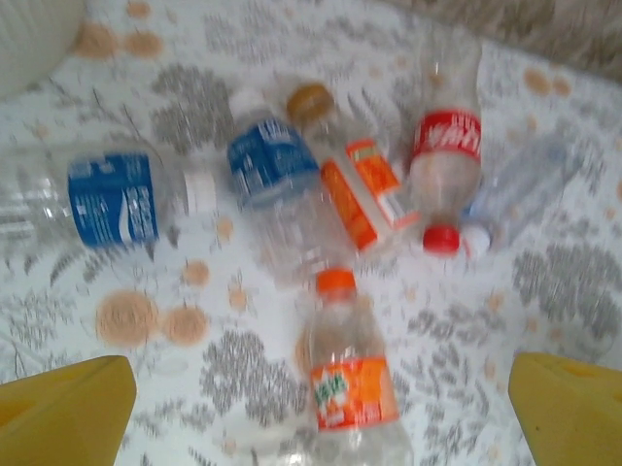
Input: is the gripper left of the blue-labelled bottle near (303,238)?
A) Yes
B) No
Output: B) No
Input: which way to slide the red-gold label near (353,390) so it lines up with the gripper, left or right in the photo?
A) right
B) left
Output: B) left
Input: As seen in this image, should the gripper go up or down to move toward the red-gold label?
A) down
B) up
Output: A) down
